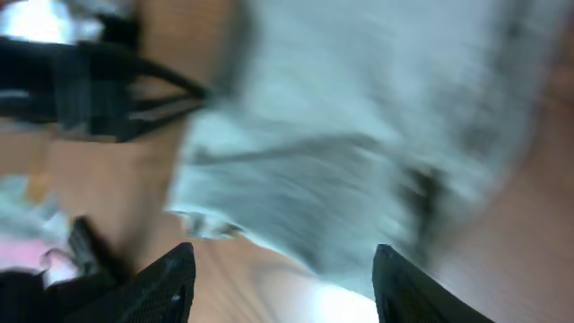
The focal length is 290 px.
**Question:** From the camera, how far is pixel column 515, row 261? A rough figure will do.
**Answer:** 7 inches

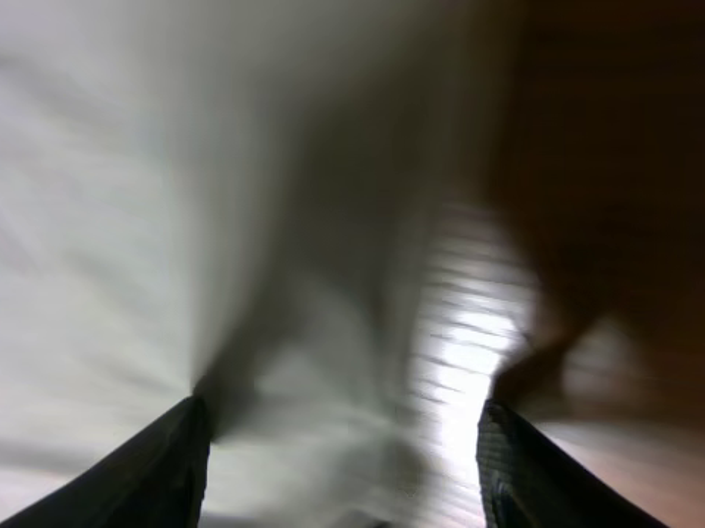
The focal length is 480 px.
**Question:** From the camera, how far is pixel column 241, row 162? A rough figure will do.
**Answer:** 4 inches

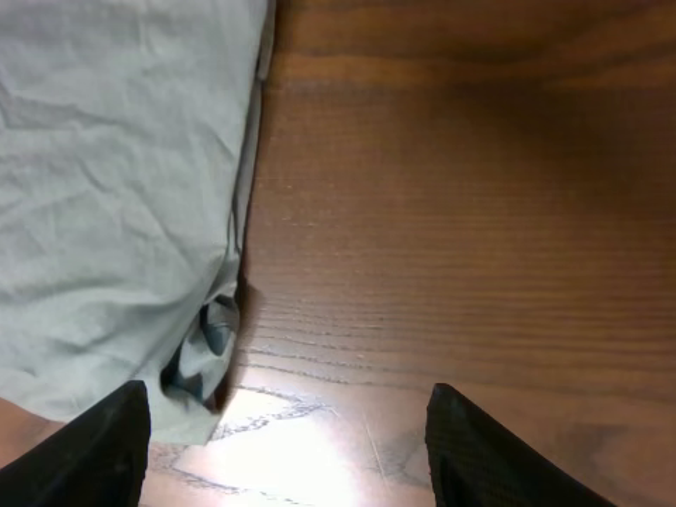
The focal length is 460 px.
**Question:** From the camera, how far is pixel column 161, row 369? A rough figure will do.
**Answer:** 10 inches

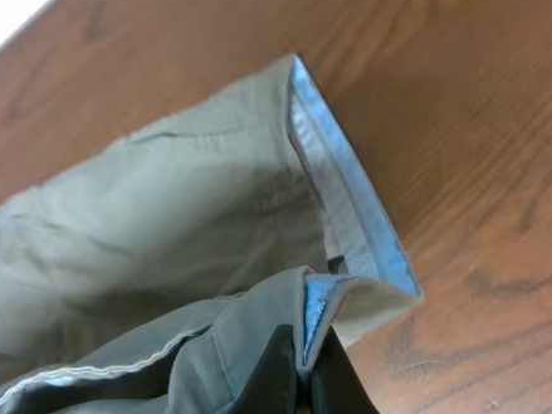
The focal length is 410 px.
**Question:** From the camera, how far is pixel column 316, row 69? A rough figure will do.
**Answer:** 14 inches

